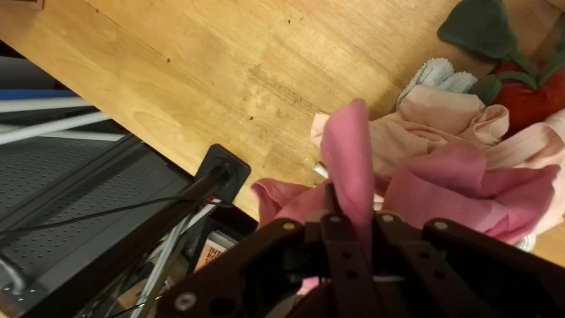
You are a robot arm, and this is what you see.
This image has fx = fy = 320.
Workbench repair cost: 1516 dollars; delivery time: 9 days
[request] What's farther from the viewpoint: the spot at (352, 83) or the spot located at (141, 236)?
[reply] the spot at (352, 83)
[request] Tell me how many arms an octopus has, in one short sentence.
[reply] An octopus has eight arms.
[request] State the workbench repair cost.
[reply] 1516 dollars
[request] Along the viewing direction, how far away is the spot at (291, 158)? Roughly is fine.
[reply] 490 millimetres
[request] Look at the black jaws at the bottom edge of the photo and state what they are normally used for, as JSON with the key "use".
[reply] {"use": "gripping and picking up objects"}
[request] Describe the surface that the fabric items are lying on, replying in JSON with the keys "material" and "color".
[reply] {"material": "wood", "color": "light brown"}
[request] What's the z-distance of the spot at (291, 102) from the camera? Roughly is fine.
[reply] 459 millimetres
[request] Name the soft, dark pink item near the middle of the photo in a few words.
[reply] A piece of cloth
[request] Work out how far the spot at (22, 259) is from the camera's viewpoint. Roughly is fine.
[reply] 827 millimetres
